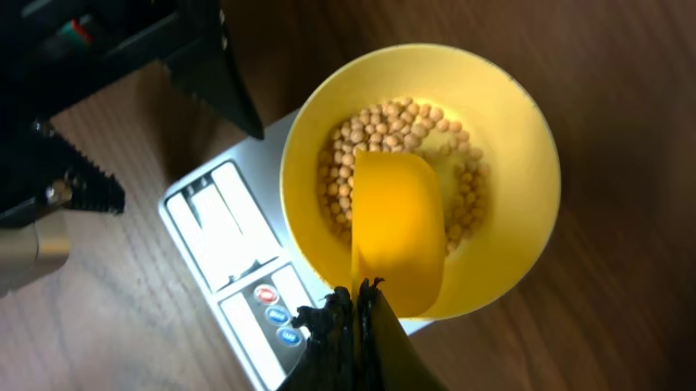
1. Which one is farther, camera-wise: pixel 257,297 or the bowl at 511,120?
Pixel 257,297 is deeper.
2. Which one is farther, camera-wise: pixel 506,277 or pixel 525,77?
Pixel 525,77 is deeper.
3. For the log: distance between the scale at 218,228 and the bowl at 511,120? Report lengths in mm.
It's about 173 millimeters.
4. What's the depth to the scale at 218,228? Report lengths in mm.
Approximately 217 millimeters.
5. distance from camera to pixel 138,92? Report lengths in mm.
I'd estimate 238 millimeters.
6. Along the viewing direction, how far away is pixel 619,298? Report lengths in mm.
Close to 230 millimeters.
